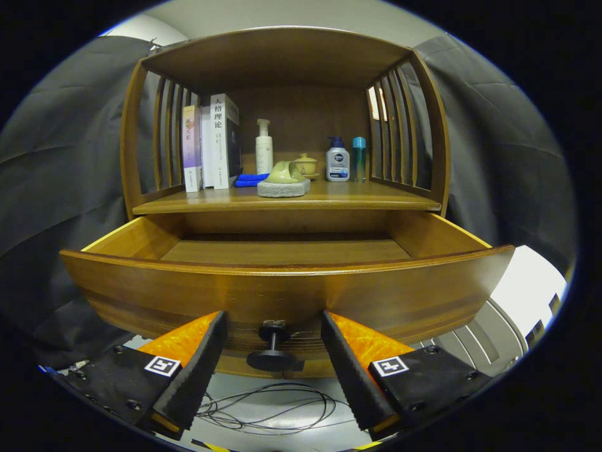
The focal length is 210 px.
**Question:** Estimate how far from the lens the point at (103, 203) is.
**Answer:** 546 millimeters

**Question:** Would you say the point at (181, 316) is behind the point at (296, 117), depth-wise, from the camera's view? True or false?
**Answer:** false

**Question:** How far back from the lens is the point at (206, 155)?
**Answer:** 408 millimeters

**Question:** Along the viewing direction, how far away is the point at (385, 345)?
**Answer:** 86 millimeters

